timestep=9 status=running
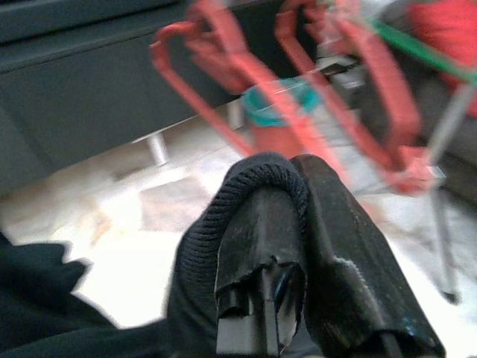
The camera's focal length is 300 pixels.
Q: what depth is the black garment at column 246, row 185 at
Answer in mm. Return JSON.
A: {"answer_mm": 69}
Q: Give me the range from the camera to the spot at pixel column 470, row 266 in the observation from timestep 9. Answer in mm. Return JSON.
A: {"answer_mm": 861}
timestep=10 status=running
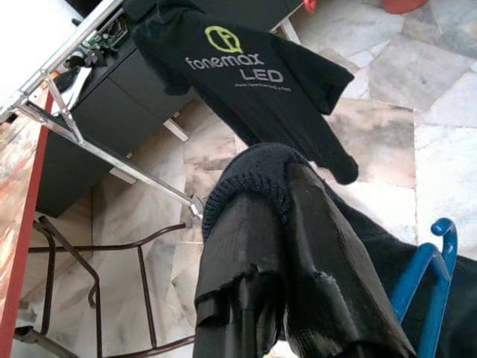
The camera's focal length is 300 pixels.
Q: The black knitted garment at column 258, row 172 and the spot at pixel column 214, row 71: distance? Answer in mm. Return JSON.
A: {"answer_mm": 635}
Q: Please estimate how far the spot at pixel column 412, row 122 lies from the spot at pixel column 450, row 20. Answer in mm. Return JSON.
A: {"answer_mm": 454}
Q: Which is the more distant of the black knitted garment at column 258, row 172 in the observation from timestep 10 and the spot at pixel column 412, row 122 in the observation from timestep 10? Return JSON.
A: {"answer": "spot at pixel column 412, row 122 in the observation from timestep 10"}
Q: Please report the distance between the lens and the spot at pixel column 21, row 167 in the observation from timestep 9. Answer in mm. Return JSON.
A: {"answer_mm": 899}
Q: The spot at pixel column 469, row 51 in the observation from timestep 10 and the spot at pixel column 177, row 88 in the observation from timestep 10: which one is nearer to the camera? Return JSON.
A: {"answer": "spot at pixel column 177, row 88 in the observation from timestep 10"}
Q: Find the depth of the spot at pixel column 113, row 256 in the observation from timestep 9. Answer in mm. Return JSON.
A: {"answer_mm": 968}
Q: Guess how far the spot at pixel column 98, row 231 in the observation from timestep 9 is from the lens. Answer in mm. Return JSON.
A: {"answer_mm": 1043}
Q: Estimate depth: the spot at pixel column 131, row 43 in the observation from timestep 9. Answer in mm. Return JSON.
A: {"answer_mm": 868}
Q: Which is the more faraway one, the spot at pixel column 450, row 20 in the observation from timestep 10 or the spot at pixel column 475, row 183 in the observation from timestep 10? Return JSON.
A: {"answer": "spot at pixel column 450, row 20 in the observation from timestep 10"}
